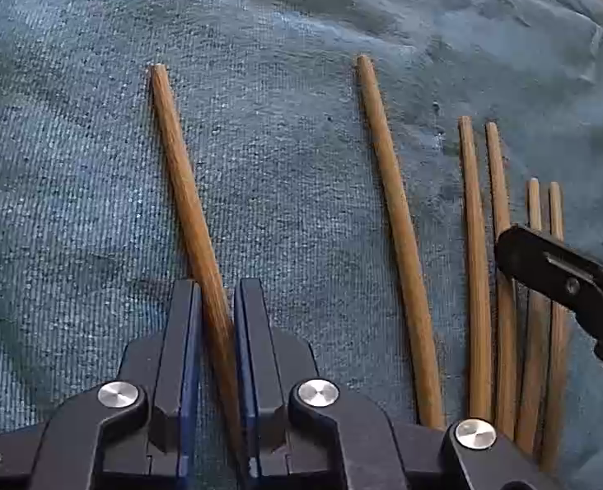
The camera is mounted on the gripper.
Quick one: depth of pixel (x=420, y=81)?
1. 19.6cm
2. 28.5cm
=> 1
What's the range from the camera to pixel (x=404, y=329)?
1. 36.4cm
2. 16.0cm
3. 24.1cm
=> 2
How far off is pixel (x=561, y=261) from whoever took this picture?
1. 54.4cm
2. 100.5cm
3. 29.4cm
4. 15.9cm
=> 4
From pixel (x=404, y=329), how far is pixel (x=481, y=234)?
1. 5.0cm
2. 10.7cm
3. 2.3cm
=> 1
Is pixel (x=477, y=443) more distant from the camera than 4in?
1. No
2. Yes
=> 1
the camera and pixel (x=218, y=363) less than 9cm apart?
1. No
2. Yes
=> 1
